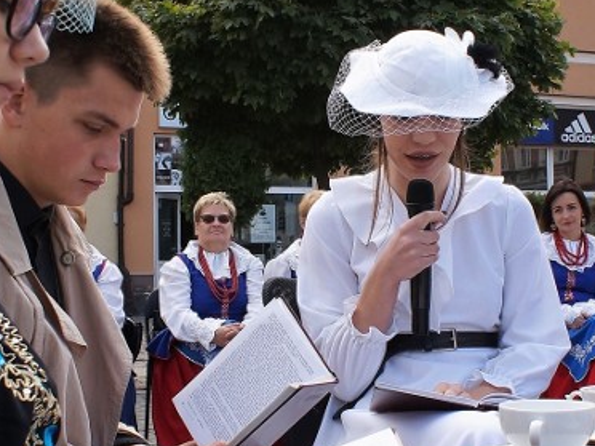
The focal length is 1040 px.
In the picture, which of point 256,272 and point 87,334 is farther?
point 256,272

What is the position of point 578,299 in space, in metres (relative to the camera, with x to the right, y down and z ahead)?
(2.08, 0.57, 7.75)

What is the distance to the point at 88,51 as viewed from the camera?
90.4 inches

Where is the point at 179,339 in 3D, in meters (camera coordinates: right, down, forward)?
(-0.86, 0.85, 7.55)

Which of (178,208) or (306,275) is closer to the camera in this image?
(306,275)

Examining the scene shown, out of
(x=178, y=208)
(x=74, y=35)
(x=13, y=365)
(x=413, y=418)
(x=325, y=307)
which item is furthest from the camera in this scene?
(x=178, y=208)

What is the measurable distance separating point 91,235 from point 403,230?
15104 millimetres

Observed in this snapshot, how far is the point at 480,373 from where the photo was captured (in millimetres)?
3127

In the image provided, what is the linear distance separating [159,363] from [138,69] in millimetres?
5539

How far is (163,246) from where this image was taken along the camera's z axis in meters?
17.7

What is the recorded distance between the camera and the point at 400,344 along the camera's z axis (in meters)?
3.17

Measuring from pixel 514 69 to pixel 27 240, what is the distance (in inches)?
397

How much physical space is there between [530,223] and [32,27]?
2.26m

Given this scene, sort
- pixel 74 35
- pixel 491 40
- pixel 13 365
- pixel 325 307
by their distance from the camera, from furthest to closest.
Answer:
pixel 491 40
pixel 325 307
pixel 74 35
pixel 13 365

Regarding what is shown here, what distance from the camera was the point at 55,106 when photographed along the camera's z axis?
2297mm

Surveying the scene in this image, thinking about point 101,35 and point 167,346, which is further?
point 167,346

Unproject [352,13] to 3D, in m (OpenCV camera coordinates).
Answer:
(0.58, -2.23, 11.23)

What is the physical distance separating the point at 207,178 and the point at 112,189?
6388 mm

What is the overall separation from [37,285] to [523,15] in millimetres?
10428

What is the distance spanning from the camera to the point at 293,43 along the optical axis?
36.0 feet

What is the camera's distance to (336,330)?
305 cm

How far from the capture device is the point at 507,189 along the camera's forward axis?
3378 millimetres

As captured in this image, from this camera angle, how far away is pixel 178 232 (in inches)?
699
